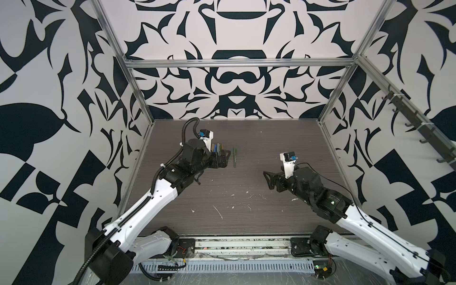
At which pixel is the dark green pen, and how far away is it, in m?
(243, 152), 1.074 m
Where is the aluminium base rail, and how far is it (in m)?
(250, 249), 0.751 m
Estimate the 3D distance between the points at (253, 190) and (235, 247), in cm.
27.1
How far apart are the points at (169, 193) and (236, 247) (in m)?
0.458
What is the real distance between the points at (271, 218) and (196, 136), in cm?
52.3
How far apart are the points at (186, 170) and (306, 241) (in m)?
0.600
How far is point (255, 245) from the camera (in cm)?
75.9
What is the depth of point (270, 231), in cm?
79.7
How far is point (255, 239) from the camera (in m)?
0.781
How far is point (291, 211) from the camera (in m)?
0.853
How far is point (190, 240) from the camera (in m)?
0.765
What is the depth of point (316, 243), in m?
0.656
